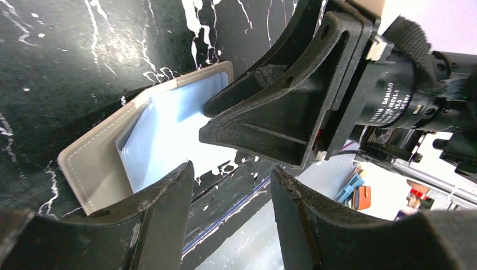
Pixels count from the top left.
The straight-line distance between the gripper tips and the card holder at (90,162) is 9.9 cm.
